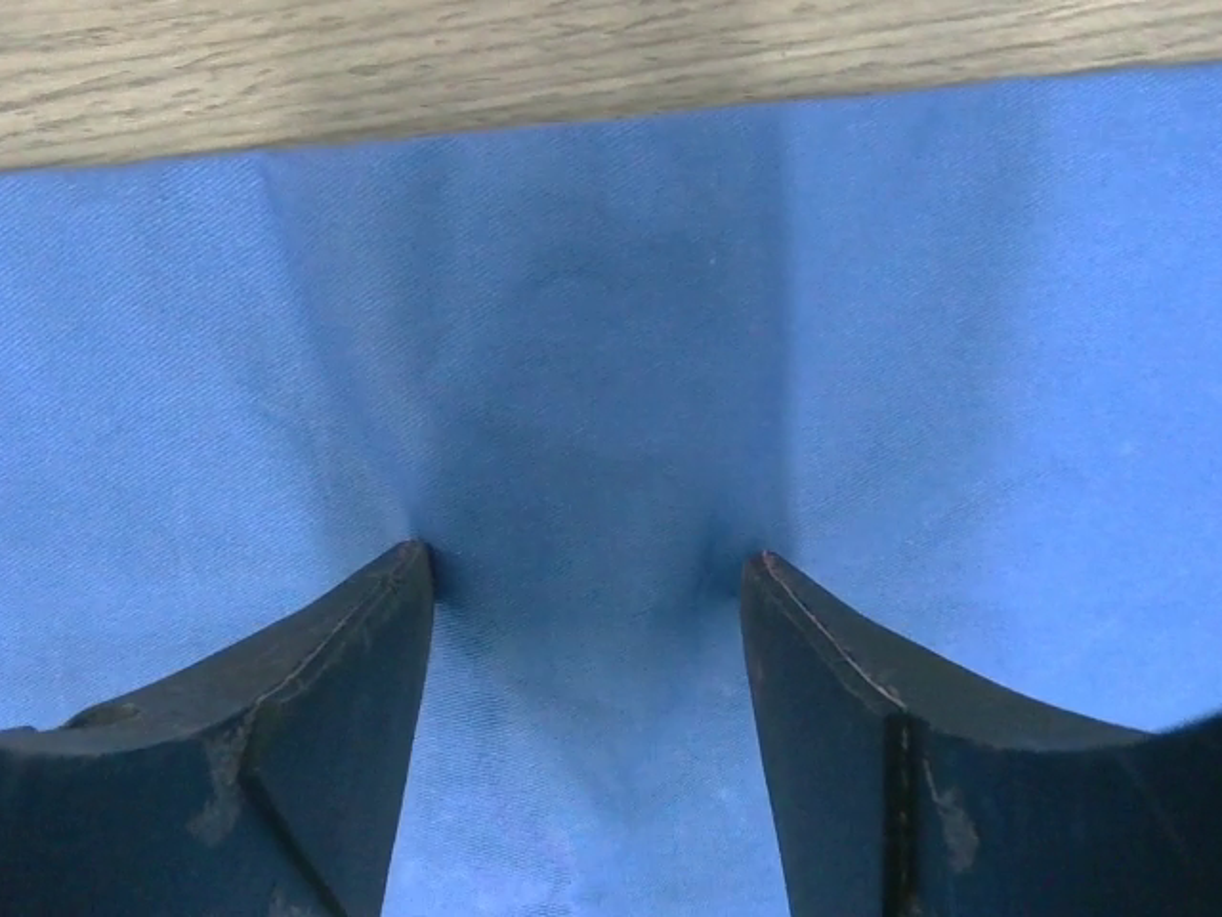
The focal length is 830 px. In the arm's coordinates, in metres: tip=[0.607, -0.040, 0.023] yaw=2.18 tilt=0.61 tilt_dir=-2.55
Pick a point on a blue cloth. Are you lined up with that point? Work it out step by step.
Blue cloth: pixel (604, 440)
Going straight down, the gripper lands at: (584, 567)
Error right in the image ≈ 0.003 m
Error up in the image ≈ 0.024 m
Image right, in the arm's axes = (cos(yaw), sin(yaw)) = (cos(2.18), sin(2.18)) = (-0.572, 0.820)
Image up, in the arm's axes = (-sin(yaw), cos(yaw)) = (-0.820, -0.572)
Move = error right * image right + error up * image up = 0.003 * (-0.572, 0.820) + 0.024 * (-0.820, -0.572) = (-0.021, -0.011) m
Target = tip + move = (0.607, -0.040) + (-0.021, -0.011) = (0.586, -0.051) m
Length of the move = sqrt((-0.021)^2 + (-0.011)^2) = 0.024 m
Lined up (within 0.02 m)? 0.024 >= 0.02, so no
